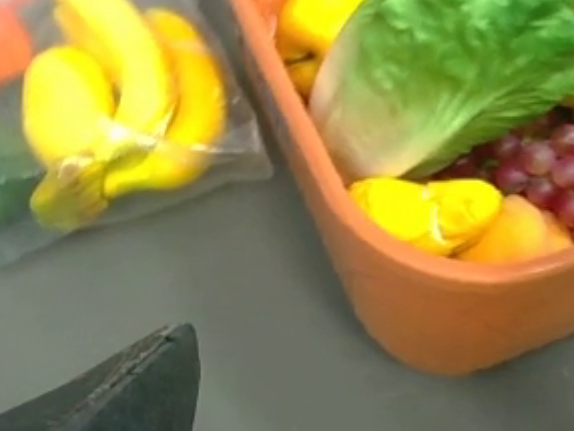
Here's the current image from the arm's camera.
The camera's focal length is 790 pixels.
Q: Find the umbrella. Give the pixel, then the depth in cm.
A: Not found
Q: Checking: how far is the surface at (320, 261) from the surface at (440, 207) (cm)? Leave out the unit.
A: 13
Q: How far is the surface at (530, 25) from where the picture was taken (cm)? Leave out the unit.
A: 35
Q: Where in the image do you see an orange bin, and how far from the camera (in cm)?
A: (436, 311), 37 centimetres
